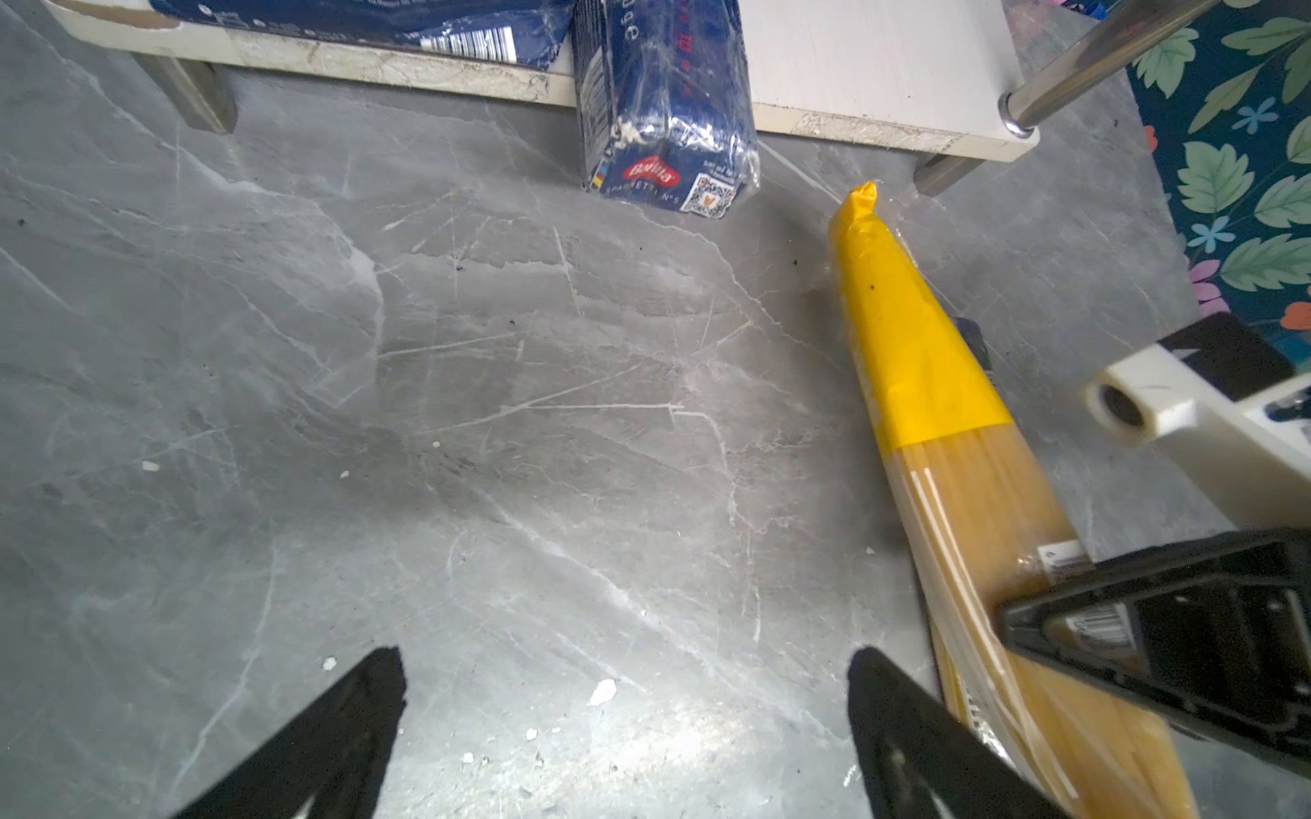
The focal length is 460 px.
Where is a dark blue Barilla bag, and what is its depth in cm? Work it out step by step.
Pixel: (663, 120)
Edge pixels: (579, 112), (751, 104)
Apparent span = √((751 − 579)² + (112 − 104)²) = 172 px
Real span ≈ 6.7 cm
Distance = focal length × real span / apparent span = 460 × 6.7 / 172 = 17.9 cm
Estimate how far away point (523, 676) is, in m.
0.213
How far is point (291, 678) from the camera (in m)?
0.187
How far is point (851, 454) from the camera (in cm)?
29.0
